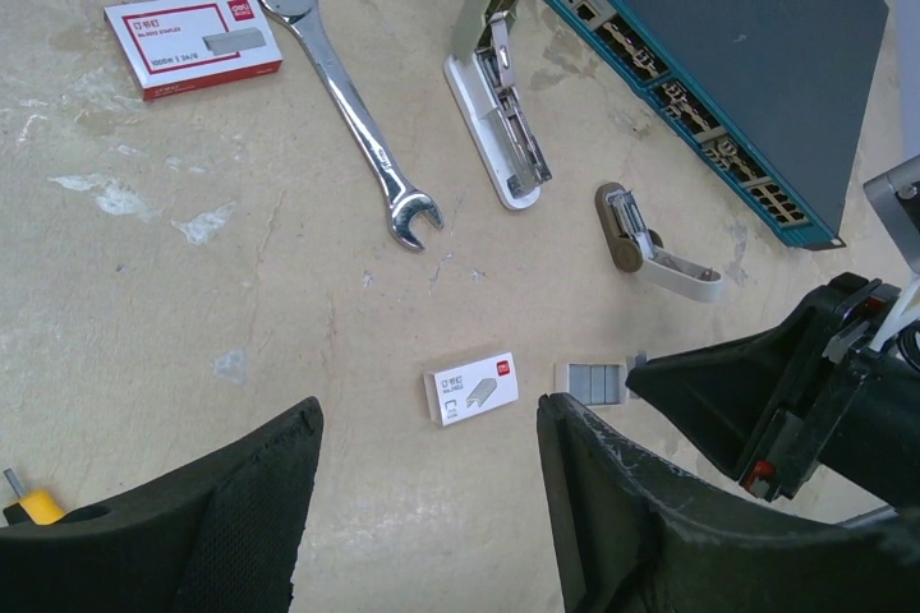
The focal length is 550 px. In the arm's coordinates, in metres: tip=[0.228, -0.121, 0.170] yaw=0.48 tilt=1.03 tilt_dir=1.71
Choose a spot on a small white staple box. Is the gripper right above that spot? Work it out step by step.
Small white staple box: at (469, 388)
Where the gripper would land: (298, 388)
Offset right in the picture ≈ 0.094 m
Offset up in the picture ≈ -0.001 m
Picture right, in the arm's axes = (cos(yaw), sin(yaw)) = (cos(0.48), sin(0.48)) = (0.887, 0.462)
Picture up, in the arm's axes = (-sin(yaw), cos(yaw)) = (-0.462, 0.887)
Move = offset right * picture right + offset up * picture up = 0.094 * (0.887, 0.462) + (-0.001) * (-0.462, 0.887) = (0.084, 0.043) m
Goal = tip + move = (0.228, -0.121) + (0.084, 0.043) = (0.312, -0.078) m
Distance to move = sqrt(0.084^2 + 0.043^2) = 0.094 m
Lined up (within 0.02 m)? 0.094 >= 0.02, so no
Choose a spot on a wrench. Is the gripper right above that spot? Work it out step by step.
Wrench: at (417, 204)
Where the gripper would land: (298, 388)
Offset right in the picture ≈ 0.062 m
Offset up in the picture ≈ 0.106 m
Picture right, in the arm's axes = (cos(yaw), sin(yaw)) = (cos(0.48), sin(0.48)) = (0.887, 0.462)
Picture up, in the arm's axes = (-sin(yaw), cos(yaw)) = (-0.462, 0.887)
Move = offset right * picture right + offset up * picture up = 0.062 * (0.887, 0.462) + 0.106 * (-0.462, 0.887) = (0.006, 0.123) m
Goal = tip + move = (0.228, -0.121) + (0.006, 0.123) = (0.234, 0.002) m
Distance to move = sqrt(0.006^2 + 0.123^2) = 0.123 m
Lined up (within 0.02 m)? 0.123 >= 0.02, so no
